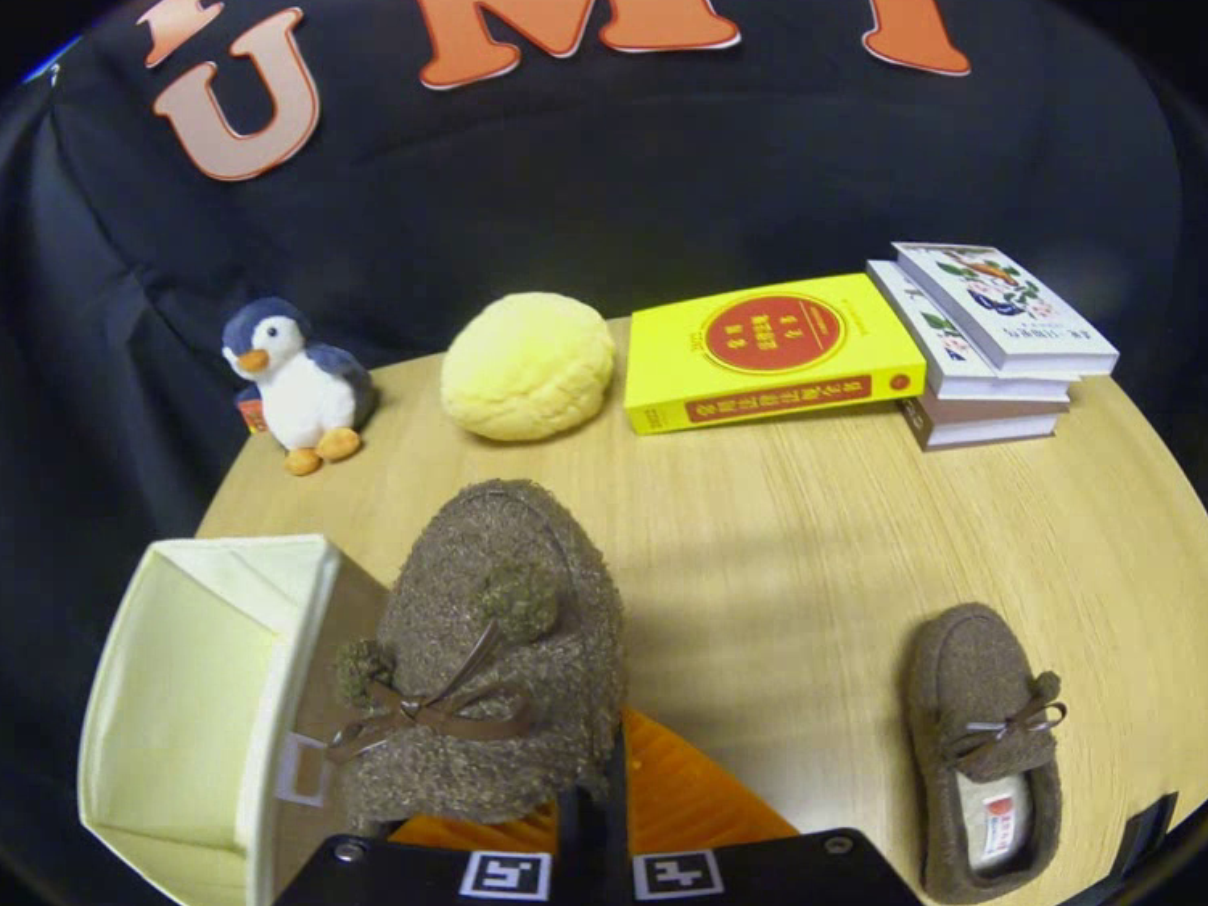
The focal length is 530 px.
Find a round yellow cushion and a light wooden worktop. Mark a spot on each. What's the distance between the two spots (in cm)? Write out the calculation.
Round yellow cushion: at (528, 367), depth ≈ 43.7 cm
Light wooden worktop: at (806, 544), depth ≈ 37.0 cm
Offset in the image plane ≈ 27.2 cm
Depth offset = 43.7 - 37.0 = 6.7 cm
Total distance = √(offset in the image plane² + depth offset²) = √(27.2² + 6.7²) = 28.0 cm
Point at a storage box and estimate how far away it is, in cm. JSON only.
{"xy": [193, 704], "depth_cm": 28.1}
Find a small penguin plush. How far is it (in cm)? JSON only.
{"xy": [296, 380], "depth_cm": 50.5}
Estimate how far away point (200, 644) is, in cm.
30.4
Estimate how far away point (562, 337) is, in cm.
44.2
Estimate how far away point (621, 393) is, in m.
0.516
